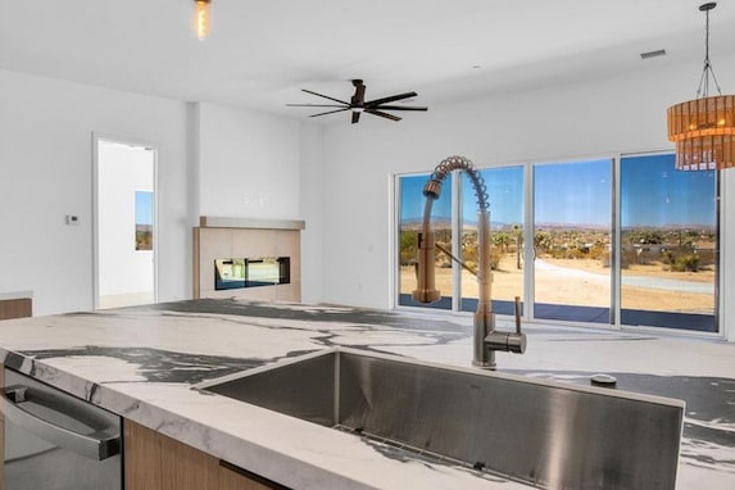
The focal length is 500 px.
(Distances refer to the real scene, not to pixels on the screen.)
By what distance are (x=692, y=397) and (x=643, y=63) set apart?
532 cm

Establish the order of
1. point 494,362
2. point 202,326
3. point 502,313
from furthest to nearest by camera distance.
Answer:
point 502,313 > point 202,326 > point 494,362

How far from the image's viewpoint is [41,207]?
5.57m

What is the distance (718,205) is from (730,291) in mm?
900

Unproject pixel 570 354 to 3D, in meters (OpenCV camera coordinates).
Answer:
(0.52, 0.28, 1.26)

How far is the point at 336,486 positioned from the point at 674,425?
0.63 metres

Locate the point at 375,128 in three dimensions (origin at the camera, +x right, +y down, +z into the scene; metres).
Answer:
(0.12, -1.75, 7.62)

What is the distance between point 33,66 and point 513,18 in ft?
15.6

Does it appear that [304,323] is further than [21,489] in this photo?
Yes

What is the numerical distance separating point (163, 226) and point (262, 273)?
1532mm

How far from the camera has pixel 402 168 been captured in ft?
24.2

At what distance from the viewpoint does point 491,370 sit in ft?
3.64

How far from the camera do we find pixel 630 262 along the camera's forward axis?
5695 mm

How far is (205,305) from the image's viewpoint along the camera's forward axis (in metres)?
2.17

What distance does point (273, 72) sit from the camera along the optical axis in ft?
18.4

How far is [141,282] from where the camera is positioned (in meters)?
8.97

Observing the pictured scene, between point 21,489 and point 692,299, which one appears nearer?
point 21,489

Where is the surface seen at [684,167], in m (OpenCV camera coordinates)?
(2.56, -0.62, 3.98)

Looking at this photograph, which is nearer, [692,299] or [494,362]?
[494,362]

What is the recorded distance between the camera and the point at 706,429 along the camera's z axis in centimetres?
77

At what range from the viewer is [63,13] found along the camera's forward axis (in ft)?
13.4

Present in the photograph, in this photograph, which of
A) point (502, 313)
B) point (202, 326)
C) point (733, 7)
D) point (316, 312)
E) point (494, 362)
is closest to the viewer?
point (494, 362)

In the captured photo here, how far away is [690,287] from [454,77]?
11.6ft
